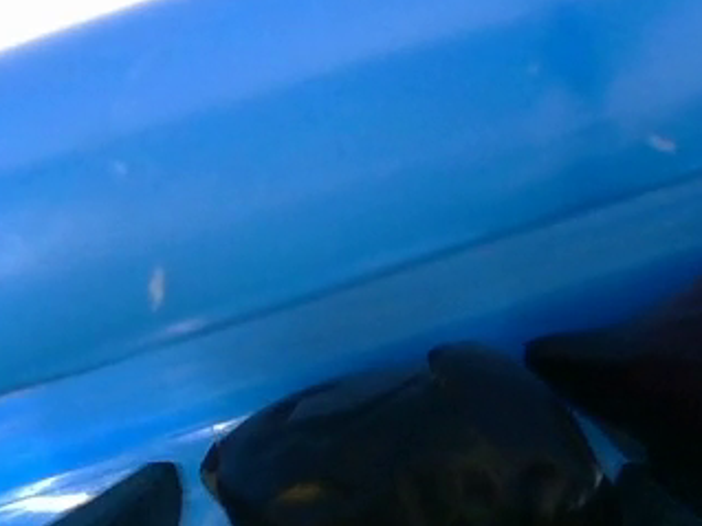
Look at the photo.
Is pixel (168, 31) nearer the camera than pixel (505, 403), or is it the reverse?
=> pixel (505, 403)
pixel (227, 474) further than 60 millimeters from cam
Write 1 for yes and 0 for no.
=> 1
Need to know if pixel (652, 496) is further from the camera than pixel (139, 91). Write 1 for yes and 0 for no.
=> 0
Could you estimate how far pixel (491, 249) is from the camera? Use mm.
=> approx. 166 millimeters
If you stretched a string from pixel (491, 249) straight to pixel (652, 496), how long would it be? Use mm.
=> approx. 60 millimeters
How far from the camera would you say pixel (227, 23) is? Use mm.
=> approx. 169 millimeters
